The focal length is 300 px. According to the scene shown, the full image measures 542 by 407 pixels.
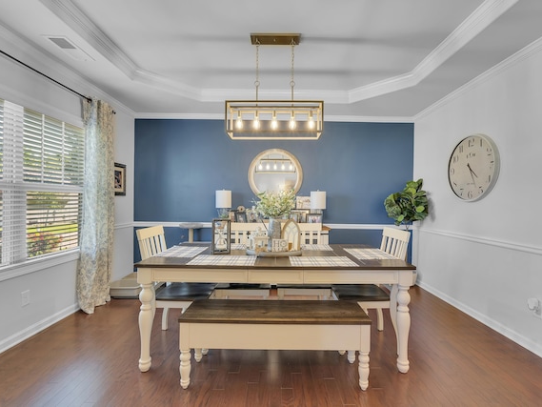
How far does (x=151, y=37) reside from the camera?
2962mm

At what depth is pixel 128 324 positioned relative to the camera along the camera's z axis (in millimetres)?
3152

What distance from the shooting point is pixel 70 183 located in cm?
348

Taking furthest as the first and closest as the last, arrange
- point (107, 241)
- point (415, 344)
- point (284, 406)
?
point (107, 241) > point (415, 344) > point (284, 406)

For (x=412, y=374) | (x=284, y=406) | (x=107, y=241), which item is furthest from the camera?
(x=107, y=241)

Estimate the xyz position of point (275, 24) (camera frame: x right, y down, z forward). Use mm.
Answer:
(46, -1615, 2709)

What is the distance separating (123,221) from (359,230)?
3.73 metres

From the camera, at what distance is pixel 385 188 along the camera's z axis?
4906 mm

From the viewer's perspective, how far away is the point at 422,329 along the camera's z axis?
9.90 ft

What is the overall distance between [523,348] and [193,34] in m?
4.16

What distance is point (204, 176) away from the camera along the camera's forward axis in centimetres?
495

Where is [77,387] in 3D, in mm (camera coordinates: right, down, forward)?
(-1328, 1265, 2104)

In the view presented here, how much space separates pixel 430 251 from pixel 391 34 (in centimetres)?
300

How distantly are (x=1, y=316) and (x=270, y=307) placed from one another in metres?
2.29

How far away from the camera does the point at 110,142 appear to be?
3.90m

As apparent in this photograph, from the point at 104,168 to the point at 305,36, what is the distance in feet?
9.14

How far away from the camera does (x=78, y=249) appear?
11.8 ft

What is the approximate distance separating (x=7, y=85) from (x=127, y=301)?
103 inches

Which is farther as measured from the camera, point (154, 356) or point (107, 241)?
point (107, 241)

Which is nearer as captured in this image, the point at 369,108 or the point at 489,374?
the point at 489,374

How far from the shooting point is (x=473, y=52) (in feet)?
9.07

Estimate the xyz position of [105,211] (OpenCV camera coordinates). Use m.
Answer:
(-2.03, 0.09, 3.75)

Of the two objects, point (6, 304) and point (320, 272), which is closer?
point (320, 272)
